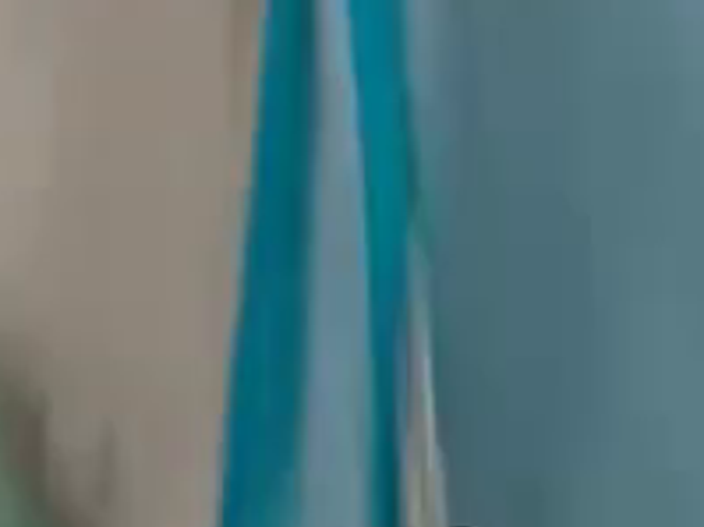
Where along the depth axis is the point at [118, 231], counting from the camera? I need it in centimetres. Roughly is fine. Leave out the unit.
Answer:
16
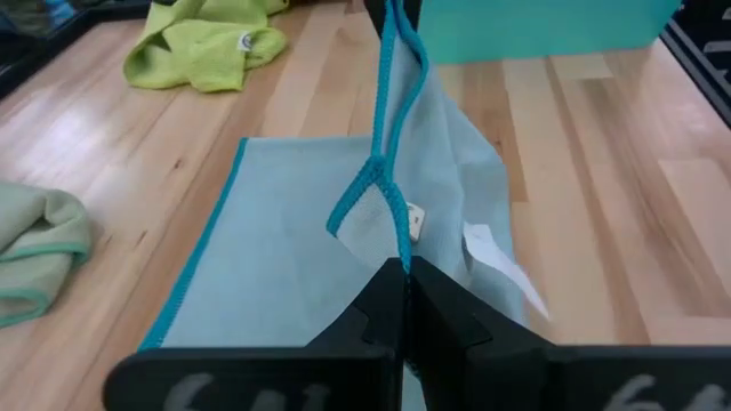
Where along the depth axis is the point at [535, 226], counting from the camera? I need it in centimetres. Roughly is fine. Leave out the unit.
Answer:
23
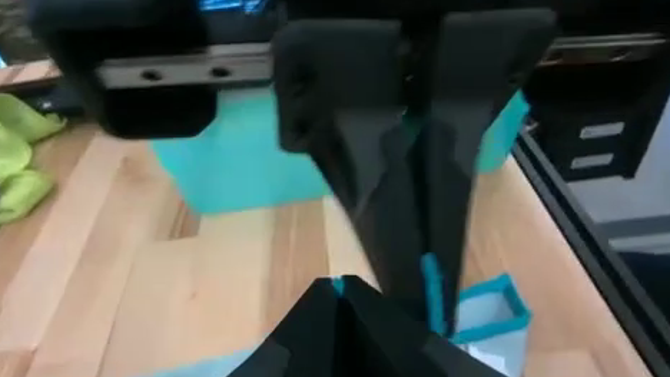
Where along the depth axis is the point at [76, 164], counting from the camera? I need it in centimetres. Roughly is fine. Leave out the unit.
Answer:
41
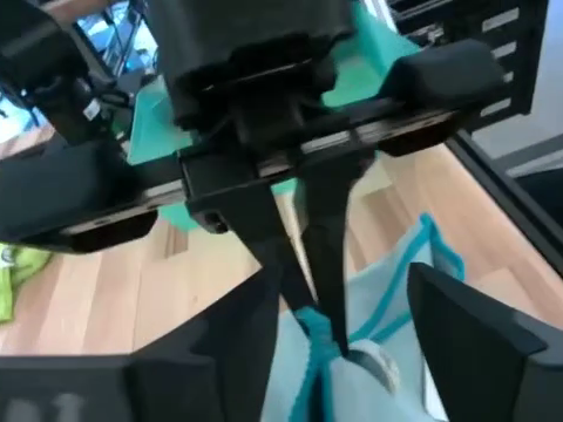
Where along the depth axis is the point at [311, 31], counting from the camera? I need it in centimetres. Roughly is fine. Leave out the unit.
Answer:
10
